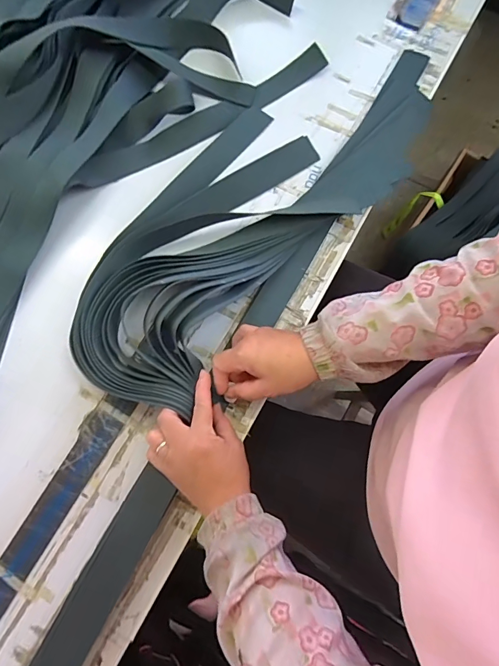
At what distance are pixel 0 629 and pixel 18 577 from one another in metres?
0.050

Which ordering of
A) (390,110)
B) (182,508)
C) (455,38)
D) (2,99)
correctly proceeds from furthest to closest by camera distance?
(455,38), (390,110), (2,99), (182,508)

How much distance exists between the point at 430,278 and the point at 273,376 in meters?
0.178

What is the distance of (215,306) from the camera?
48.4 centimetres

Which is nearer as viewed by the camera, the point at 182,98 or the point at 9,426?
the point at 9,426

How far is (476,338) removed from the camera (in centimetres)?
37.0

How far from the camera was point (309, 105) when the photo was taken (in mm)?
580

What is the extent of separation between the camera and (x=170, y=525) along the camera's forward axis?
1.477ft

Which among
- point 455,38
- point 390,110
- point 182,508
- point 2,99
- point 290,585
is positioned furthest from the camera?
point 455,38

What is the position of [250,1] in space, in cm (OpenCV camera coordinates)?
(0.2, -53.0, 63.4)

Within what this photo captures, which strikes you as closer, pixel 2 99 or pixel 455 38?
pixel 2 99

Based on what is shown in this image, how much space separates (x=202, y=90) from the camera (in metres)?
0.584

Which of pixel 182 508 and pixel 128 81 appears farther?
pixel 128 81

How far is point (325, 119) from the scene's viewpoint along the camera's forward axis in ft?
1.897

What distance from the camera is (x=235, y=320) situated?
1.667ft

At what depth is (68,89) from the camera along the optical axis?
548 millimetres

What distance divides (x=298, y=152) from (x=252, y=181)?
81 mm

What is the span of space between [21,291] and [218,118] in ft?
1.212

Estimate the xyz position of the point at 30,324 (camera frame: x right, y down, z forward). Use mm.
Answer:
(-289, -11, 522)

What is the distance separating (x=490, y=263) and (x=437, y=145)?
126.1 cm

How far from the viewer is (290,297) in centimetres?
52.1

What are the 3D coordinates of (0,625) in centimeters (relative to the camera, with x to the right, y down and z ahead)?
(-26.6, 31.3, 42.3)

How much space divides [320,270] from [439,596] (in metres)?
0.374
